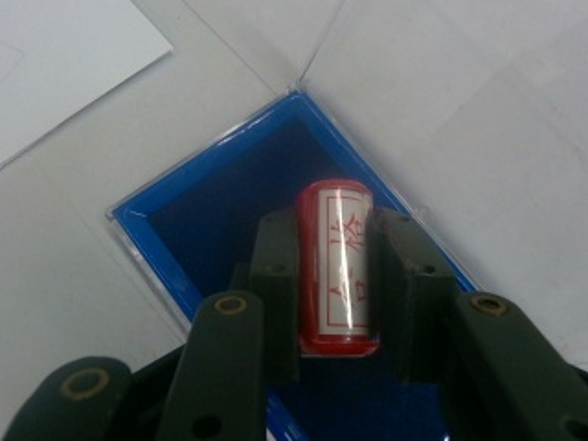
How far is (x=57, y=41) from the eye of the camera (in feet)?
0.542

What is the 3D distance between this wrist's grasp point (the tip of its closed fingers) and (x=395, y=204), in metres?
0.043

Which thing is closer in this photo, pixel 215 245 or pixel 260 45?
pixel 215 245

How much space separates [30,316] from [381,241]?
0.124m

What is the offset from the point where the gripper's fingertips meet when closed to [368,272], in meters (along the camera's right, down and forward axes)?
(0.007, 0.005, -0.022)

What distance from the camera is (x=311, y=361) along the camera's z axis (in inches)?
5.05

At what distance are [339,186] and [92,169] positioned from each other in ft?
0.350

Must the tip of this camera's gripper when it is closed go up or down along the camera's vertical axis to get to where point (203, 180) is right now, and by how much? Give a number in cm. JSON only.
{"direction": "up", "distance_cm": 2.0}

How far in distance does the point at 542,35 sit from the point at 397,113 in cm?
8.9

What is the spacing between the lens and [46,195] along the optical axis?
150 millimetres

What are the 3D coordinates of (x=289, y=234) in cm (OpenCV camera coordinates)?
(-0.1, 0.3, 9.4)

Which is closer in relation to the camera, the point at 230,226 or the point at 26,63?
the point at 230,226

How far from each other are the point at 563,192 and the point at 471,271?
57 millimetres

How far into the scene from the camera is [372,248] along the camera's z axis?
0.093 meters

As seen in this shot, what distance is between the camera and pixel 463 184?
166 millimetres

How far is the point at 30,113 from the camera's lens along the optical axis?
15.6cm

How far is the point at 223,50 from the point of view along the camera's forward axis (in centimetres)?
17.3

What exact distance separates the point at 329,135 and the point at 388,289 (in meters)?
0.078

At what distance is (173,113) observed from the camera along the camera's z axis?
163mm

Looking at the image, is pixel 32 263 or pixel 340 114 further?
pixel 340 114

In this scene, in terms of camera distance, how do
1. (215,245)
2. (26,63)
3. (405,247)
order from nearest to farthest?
(405,247), (215,245), (26,63)

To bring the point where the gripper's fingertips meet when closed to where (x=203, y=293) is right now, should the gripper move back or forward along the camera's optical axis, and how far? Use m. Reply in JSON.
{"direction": "forward", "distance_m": 0.018}

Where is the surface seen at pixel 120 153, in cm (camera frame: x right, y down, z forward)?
(-6.8, -2.6, 15.7)

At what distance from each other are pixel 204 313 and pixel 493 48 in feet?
0.616

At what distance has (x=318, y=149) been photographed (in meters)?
0.147

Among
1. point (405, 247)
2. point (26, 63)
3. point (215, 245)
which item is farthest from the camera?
point (26, 63)

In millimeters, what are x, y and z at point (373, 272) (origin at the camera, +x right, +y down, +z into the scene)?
(18, 12, 91)
